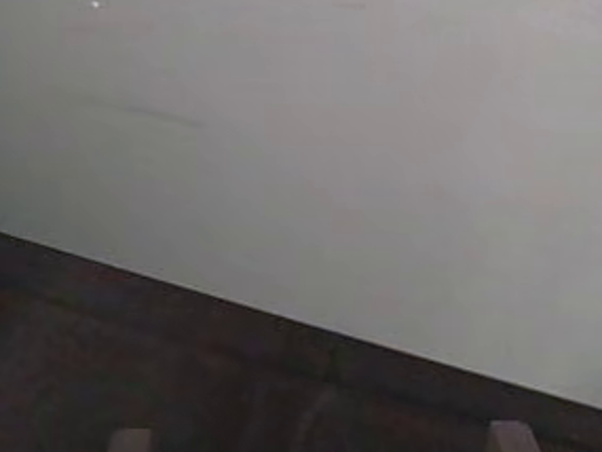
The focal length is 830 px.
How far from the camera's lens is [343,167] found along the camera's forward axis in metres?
0.712

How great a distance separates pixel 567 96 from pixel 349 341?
32.9 centimetres

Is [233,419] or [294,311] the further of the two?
[294,311]

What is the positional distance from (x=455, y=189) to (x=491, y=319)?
12.9cm

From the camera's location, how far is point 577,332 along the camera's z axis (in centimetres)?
73.2

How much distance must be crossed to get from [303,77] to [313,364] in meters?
0.345

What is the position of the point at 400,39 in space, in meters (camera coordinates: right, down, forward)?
(0.078, -0.147, 0.647)

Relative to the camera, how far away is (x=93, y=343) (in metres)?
0.386

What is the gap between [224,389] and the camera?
37.2cm

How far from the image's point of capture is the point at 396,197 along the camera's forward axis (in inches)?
28.08

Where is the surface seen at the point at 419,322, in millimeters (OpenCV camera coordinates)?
(106, 85, 766)

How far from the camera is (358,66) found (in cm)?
66.6

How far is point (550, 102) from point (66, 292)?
40.6 cm

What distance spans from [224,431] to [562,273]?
43.8 cm

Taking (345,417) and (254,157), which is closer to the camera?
(345,417)

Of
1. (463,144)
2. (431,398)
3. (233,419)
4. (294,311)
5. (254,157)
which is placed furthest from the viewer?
(294,311)

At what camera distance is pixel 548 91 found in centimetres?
64.0

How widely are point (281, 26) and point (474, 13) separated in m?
0.152

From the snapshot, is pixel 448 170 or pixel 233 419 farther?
pixel 448 170

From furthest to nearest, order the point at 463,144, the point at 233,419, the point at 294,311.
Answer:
the point at 294,311
the point at 463,144
the point at 233,419

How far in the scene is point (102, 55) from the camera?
0.717 m

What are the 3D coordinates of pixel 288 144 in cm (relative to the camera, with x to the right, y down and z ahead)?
(-1.1, -7.1, 71.4)

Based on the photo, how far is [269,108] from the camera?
703 millimetres
